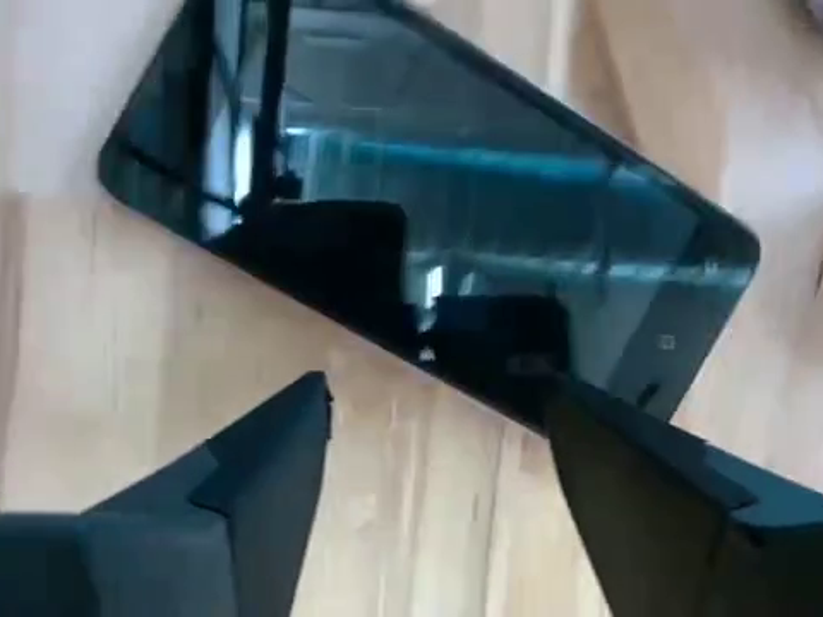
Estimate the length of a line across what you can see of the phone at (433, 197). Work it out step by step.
Real size ≈ 15.9 cm
Edge pixels: (159, 45), (709, 351)
Size in the image = √((709 - 159)² + (351 - 45)²) = 629 px
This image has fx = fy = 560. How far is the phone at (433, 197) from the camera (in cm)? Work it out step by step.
Distance from the camera = focal length × real size / size in the image = 560 × 15.9 / 629 = 14.2 cm
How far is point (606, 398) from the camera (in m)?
0.091
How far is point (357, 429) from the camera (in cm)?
15.1
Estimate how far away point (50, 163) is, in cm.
13.4
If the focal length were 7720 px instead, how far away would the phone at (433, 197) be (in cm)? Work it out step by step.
Distance from the camera = focal length × real size / size in the image = 7720 × 15.9 / 629 = 195.1 cm
